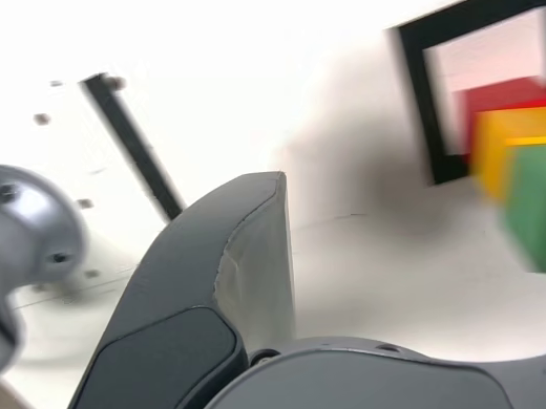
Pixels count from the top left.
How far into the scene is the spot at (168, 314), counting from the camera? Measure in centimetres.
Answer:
7.4 centimeters.
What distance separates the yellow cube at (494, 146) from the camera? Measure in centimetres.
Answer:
19.8 centimeters.
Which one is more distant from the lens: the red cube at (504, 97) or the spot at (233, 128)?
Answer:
The spot at (233, 128).
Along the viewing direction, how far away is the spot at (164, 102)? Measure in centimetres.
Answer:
26.6 centimeters.
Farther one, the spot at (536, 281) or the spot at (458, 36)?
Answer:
The spot at (536, 281).
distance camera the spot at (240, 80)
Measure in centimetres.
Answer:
25.4 centimeters.
